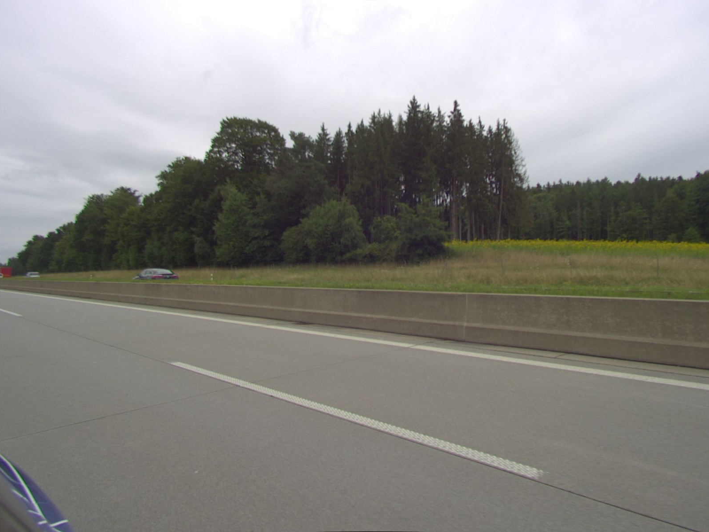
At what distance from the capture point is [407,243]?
5014 centimetres

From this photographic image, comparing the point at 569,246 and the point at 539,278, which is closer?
the point at 539,278

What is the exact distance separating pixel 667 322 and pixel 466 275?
28.5 meters

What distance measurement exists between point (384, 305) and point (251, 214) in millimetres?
64822

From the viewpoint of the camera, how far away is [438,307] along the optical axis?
9.59 meters

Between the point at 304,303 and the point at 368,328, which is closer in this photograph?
the point at 368,328

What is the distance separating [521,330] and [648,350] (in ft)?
6.77

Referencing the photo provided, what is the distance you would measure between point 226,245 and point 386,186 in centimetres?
2956

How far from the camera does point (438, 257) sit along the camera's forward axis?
5084cm

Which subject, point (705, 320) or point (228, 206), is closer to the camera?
point (705, 320)

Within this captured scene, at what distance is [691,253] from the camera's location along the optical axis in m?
37.9

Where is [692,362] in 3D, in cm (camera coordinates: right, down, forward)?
(503, 139, 637)

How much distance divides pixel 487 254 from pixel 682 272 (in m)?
21.7

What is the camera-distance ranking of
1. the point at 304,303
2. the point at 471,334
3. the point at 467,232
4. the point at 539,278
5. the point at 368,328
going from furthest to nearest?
the point at 467,232, the point at 539,278, the point at 304,303, the point at 368,328, the point at 471,334

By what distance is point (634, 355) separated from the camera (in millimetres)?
6864

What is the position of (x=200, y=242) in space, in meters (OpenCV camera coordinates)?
(-27.49, -4.02, 80.26)

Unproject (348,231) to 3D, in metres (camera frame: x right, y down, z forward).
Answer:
(-0.75, -4.36, 57.83)

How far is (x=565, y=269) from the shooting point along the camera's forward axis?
1402 inches

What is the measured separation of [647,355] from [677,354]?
41cm

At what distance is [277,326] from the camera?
12.0 meters

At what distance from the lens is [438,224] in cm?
4986

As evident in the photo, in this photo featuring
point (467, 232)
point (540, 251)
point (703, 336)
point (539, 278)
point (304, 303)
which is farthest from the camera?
point (467, 232)

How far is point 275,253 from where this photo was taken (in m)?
70.6
